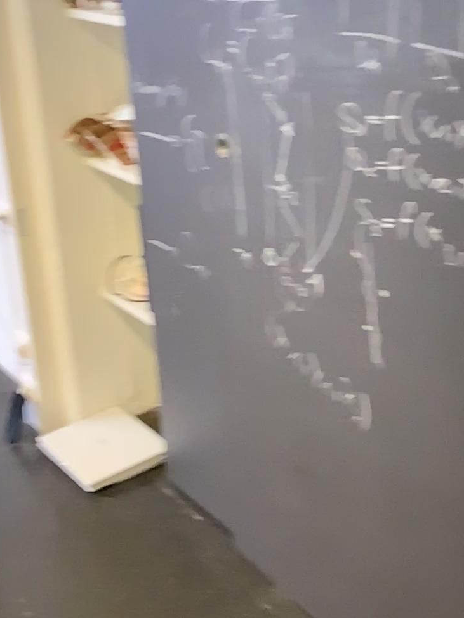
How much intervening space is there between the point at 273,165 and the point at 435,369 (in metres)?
0.53

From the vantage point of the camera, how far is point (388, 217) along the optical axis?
5.60ft

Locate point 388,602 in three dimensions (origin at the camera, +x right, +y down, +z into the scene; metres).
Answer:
(0.31, 0.59, 2.02)

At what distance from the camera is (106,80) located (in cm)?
281

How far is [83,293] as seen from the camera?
302 cm

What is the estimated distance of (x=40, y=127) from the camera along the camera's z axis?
2796mm

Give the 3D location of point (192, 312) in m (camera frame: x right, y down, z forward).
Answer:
(-0.09, 0.01, 2.46)

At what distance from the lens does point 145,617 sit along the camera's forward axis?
2.34 meters

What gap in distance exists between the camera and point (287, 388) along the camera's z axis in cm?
213

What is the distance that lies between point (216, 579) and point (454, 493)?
0.88m

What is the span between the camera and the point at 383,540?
1980mm

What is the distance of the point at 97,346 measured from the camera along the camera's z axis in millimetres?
3103

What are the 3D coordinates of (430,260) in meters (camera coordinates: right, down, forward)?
(0.33, -0.08, 1.64)

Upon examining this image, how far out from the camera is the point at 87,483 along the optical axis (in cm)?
284
